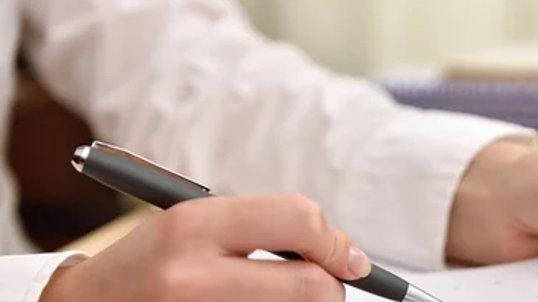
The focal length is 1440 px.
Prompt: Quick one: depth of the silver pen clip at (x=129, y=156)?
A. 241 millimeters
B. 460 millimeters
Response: B

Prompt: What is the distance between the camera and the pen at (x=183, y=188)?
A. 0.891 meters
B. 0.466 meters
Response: B

